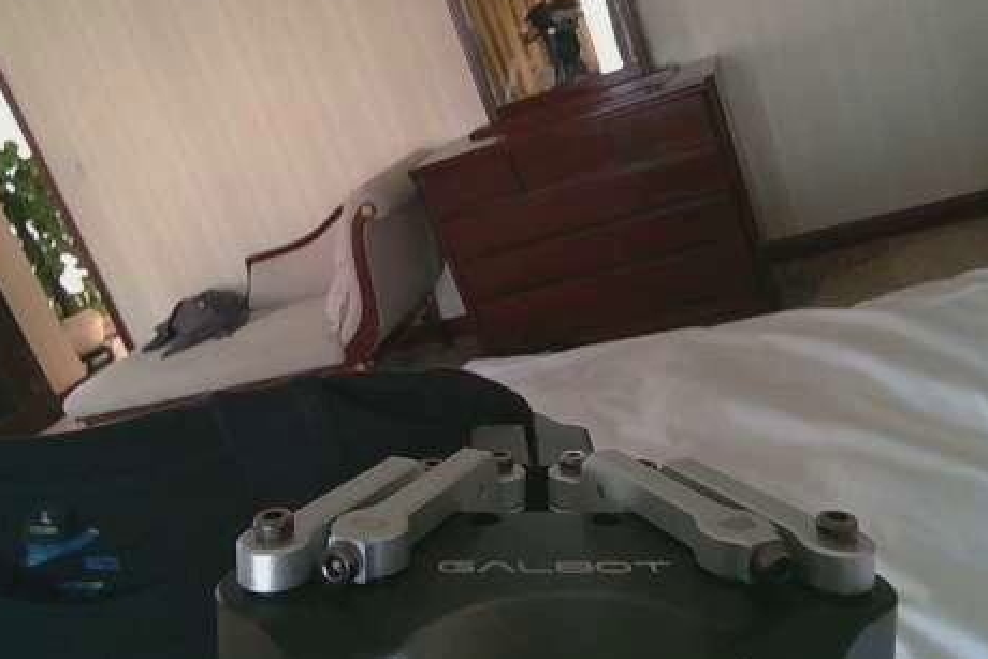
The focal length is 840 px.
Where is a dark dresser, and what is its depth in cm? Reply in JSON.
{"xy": [591, 217], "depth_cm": 305.3}
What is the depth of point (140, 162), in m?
4.10
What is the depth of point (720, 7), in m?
3.15
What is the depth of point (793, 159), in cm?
326.6
